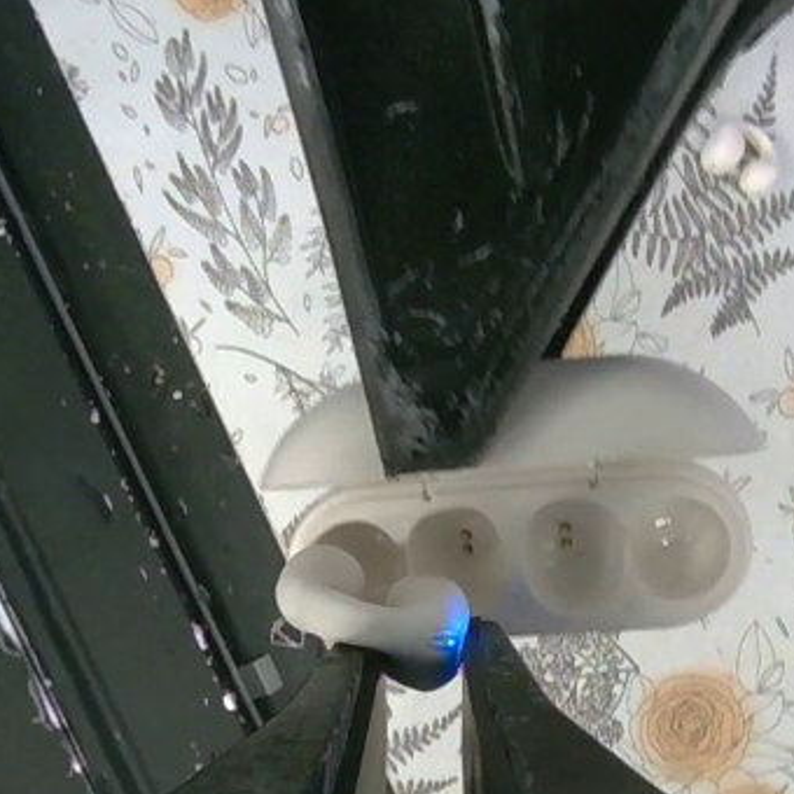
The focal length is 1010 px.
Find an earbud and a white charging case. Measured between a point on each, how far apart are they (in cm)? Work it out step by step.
Earbud: pixel (414, 629), depth ≈ 13.4 cm
White charging case: pixel (587, 535), depth ≈ 14.1 cm
Difference across the image ≈ 2.7 cm
Depth difference = 14.1 - 13.4 = 0.7 cm
Total distance = √(difference across the image² + depth difference²) = √(2.7² + 0.7²) = 2.8 cm
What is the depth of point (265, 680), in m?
0.376
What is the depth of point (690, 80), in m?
0.117
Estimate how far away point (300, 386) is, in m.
0.361
